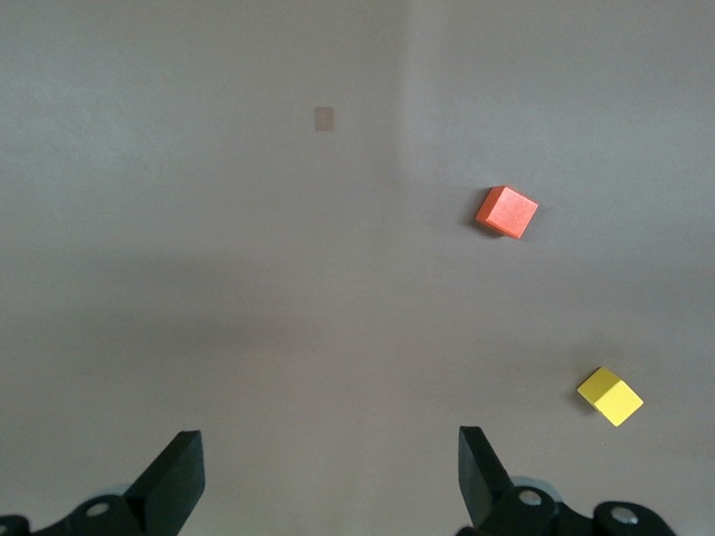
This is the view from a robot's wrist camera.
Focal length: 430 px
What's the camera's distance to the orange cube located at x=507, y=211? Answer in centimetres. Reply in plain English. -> Along the camera's viewing axis, the orange cube located at x=507, y=211 is 52.3cm out.
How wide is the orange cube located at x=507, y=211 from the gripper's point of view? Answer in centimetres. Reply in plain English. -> Edge to edge, the orange cube located at x=507, y=211 spans 5.8cm.
